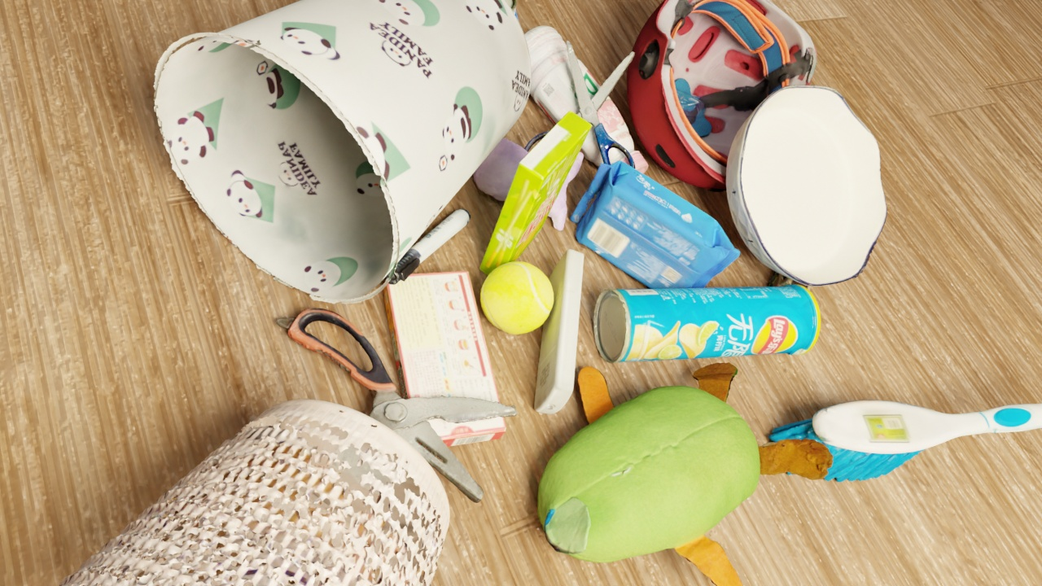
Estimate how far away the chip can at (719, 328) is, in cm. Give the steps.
Opposite edges: (592, 325), (820, 320)
Real span across the view ≈ 21.8 cm
Apparent span = √((820 − 592)² + (325 − 320)²) = 228 px
Focal length ≈ 750 px
Depth = focal length × real span / apparent span = 750 × 21.8 / 228 = 71.7 cm
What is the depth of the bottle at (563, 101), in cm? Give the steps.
Opposite edges: (524, 34), (646, 172)
Real span across the view ≈ 20.2 cm
Apparent span = √((646 − 524)² + (172 − 34)²) = 184 px
Depth = focal length × real span / apparent span = 750 × 20.2 / 184 = 82.3 cm
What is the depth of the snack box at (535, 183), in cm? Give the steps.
Opposite edges: (568, 112), (487, 273)
Real span across the view ≈ 16.2 cm
Apparent span = √((568 − 487)² + (273 − 112)²) = 180 px
Depth = focal length × real span / apparent span = 750 × 16.2 / 180 = 67.5 cm
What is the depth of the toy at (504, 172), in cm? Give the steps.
Opposite edges: (472, 177), (568, 212)
Real span across the view ≈ 10.3 cm
Apparent span = √((568 − 472)² + (212 − 177)²) = 102 px
Depth = focal length × real span / apparent span = 750 × 10.3 / 102 = 75.7 cm
